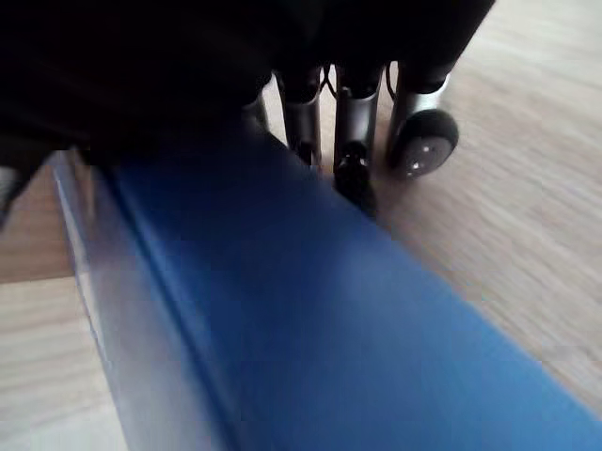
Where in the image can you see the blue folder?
[310,320]

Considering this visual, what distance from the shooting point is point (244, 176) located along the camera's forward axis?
0.083 meters

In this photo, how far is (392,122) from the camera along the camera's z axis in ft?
0.411

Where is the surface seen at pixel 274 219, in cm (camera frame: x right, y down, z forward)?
(-0.3, -0.5, 7.4)

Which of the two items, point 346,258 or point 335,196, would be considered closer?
point 346,258

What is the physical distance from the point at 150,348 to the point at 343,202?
0.068 m

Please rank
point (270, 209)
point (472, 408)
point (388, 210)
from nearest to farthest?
point (472, 408) < point (270, 209) < point (388, 210)

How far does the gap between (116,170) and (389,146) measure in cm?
10.7

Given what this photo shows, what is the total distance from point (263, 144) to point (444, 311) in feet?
0.249

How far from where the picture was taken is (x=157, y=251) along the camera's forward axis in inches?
2.50

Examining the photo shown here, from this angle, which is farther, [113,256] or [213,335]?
[113,256]

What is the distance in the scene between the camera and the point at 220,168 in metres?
0.083

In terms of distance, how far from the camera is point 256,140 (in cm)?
10.5

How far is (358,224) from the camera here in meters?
0.086

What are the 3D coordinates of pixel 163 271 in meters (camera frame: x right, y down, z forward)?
(-0.025, 0.006, 0.061)

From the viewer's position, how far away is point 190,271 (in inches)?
2.43

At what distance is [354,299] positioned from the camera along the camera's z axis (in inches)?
2.44

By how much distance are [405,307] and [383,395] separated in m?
0.023
